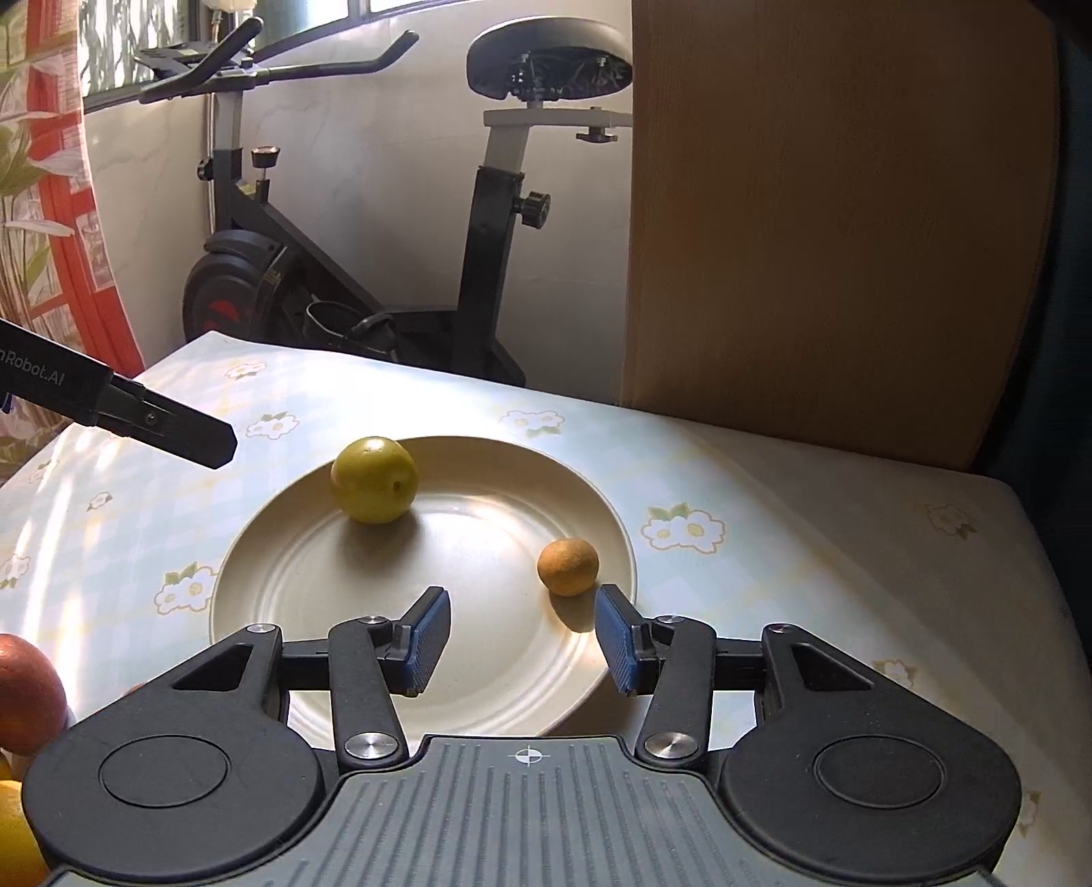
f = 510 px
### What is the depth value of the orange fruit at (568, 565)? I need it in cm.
21.6 centimetres

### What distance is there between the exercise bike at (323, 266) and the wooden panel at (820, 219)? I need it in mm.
786 millimetres

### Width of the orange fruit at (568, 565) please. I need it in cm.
2.8 centimetres

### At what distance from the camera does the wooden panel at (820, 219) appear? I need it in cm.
25.5 centimetres

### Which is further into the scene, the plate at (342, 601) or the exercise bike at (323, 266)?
the exercise bike

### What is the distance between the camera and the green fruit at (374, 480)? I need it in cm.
24.6 centimetres

